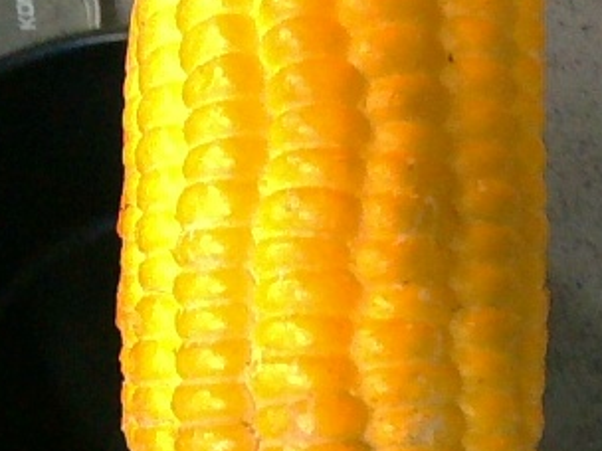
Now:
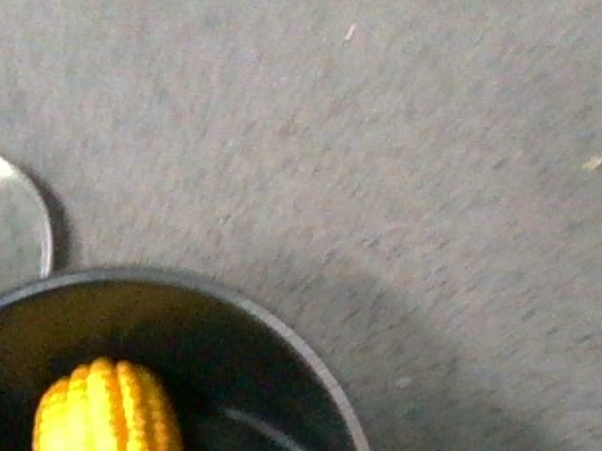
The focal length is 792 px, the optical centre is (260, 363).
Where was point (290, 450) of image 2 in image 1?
hidden
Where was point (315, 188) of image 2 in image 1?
hidden
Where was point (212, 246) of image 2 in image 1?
hidden
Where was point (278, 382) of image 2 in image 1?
hidden
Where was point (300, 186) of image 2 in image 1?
hidden
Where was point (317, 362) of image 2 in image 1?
hidden
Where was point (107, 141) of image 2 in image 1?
out of view
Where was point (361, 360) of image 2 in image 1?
hidden
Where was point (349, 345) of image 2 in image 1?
hidden
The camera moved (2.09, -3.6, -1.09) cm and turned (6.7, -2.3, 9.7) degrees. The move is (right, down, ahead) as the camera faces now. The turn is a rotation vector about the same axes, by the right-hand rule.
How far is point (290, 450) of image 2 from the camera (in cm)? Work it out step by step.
Same point in image 1: hidden, so can't triangulate
Estimated depth ~ 30.0 cm
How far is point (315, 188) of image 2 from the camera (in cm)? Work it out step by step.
Same point in image 1: hidden, so can't triangulate
Estimated depth ~ 36.7 cm
